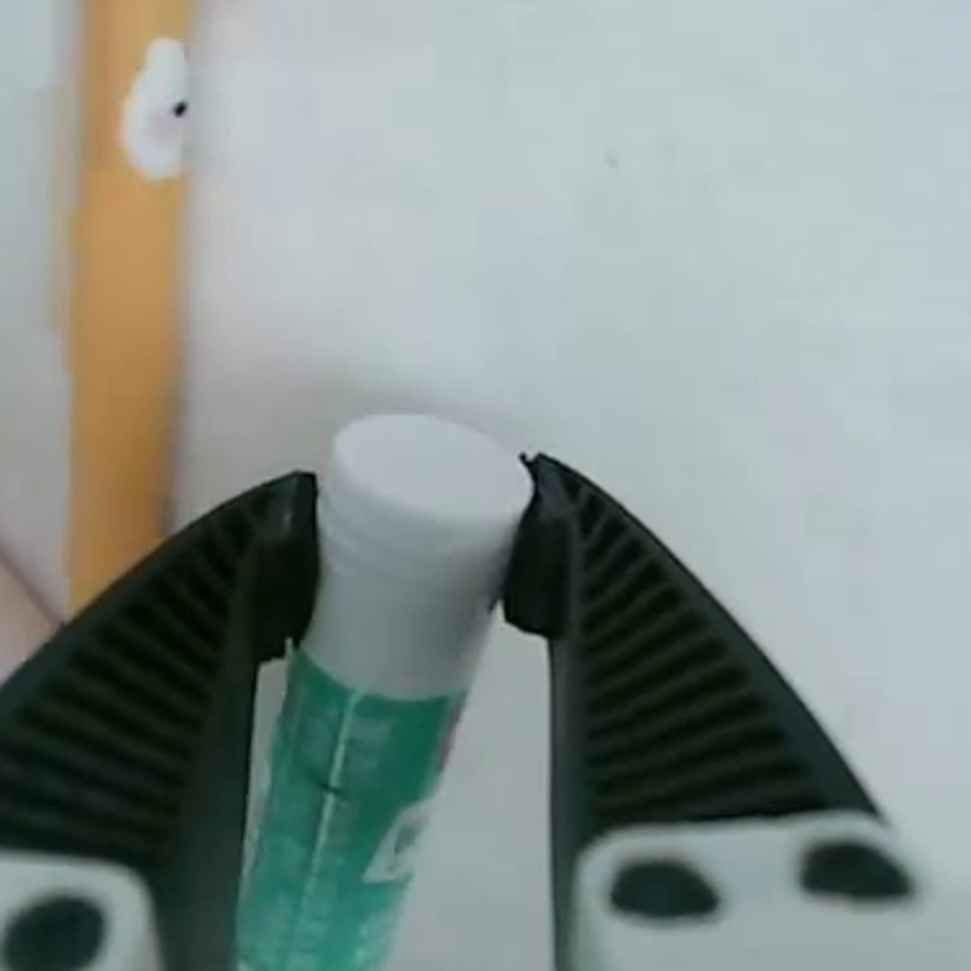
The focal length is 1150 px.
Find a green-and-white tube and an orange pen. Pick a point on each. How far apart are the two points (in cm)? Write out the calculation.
Green-and-white tube: pixel (385, 657), depth: about 12.2 cm
Orange pen: pixel (142, 144), depth: about 11.2 cm
Difference across the image: about 5.7 cm
Depth difference = 12.2 - 11.2 = 1.0 cm
Straight-line distance = sqrt(difference across the image^2 + depth difference^2) = sqrt(5.7^2 + 1.0^2) = 5.8 cm
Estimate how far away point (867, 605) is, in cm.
13.8
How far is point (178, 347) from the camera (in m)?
0.127
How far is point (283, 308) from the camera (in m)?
0.124
